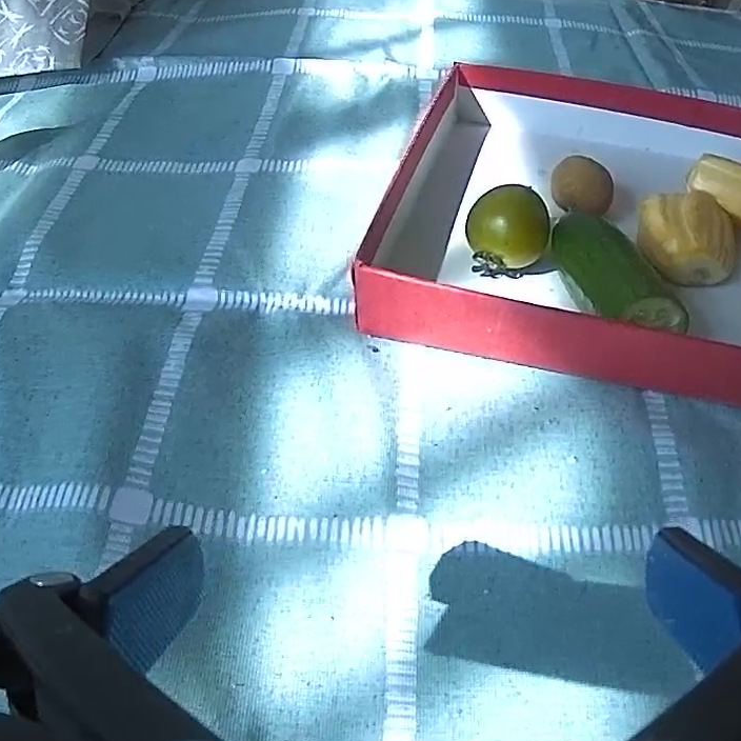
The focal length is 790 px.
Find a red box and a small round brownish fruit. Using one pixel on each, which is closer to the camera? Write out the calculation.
Red box: pixel (494, 126), depth ~ 42.3 cm
Small round brownish fruit: pixel (582, 183), depth ~ 34.5 cm
Comparison: 34.5 < 42.3
Closer to the camera: small round brownish fruit
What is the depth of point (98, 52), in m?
0.470
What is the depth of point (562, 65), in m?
0.492
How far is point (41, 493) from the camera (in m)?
0.242
